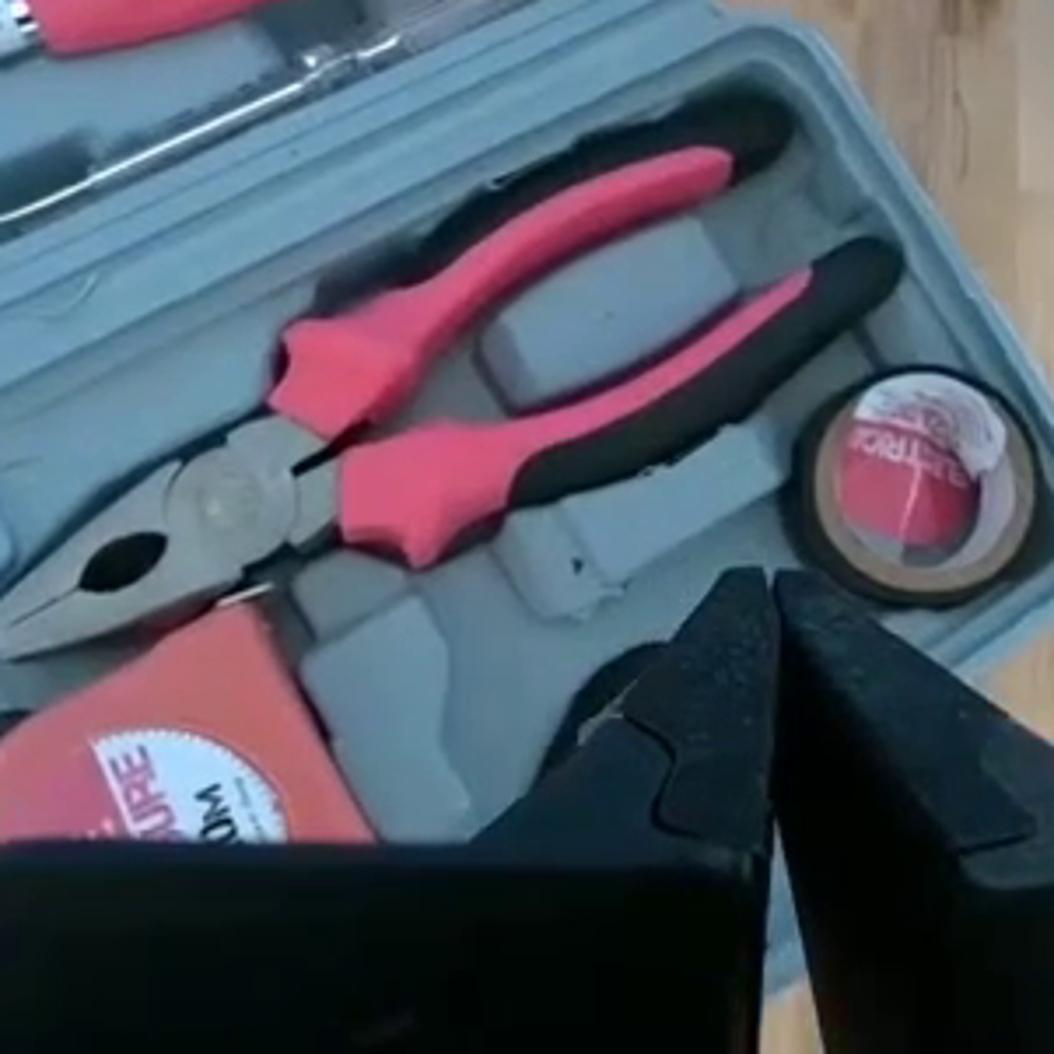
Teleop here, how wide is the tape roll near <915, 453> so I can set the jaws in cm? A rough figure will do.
I'd put it at 4 cm.
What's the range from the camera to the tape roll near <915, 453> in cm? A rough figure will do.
20 cm, roughly.
